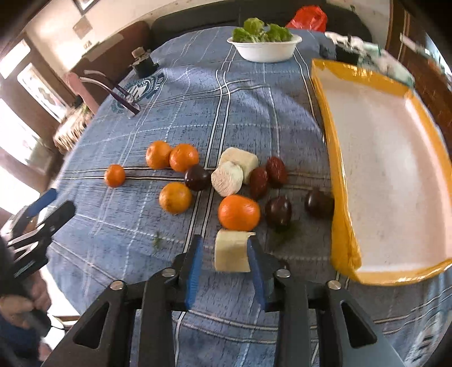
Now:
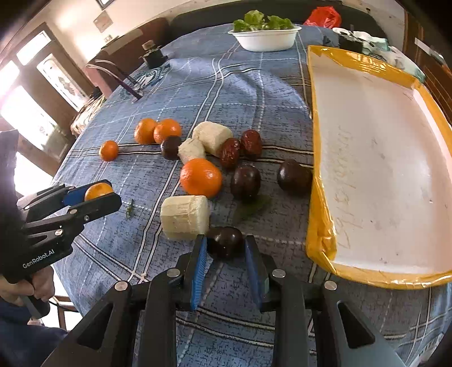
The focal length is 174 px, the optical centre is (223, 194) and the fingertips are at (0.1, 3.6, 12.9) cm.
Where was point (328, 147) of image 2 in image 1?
[344, 171]
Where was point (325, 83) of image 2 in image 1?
[334, 102]
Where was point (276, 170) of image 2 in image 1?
[300, 196]
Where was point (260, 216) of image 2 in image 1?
[293, 239]
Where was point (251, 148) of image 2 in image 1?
[279, 178]
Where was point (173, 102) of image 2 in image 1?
[179, 120]
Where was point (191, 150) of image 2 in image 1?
[224, 183]
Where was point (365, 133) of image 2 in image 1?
[370, 151]
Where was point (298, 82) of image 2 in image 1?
[305, 99]
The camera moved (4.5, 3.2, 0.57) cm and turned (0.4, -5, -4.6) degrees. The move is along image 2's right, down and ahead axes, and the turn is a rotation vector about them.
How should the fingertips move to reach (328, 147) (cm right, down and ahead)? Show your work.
In image 1: (344, 171)
Lens distortion: too large to triangulate
Depth ≈ 14.3 cm
Right of the camera ≈ 10.2 cm
Down from the camera ≈ -4.6 cm
From the fingertips = (right, down, depth) − fingertips = (10.2, -4.6, 14.3) − (0.1, 3.6, 12.9) = (10.1, -8.2, 1.4) cm
Would the fingertips close on that exact spot? no
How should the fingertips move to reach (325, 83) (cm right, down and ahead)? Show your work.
In image 1: (334, 102)
Lens distortion: too large to triangulate
Depth ≈ 18.0 cm
Right of the camera ≈ 14.7 cm
Down from the camera ≈ -16.1 cm
From the fingertips = (right, down, depth) − fingertips = (14.7, -16.1, 18.0) − (0.1, 3.6, 12.9) = (14.6, -19.7, 5.1) cm
Would the fingertips close on that exact spot? no
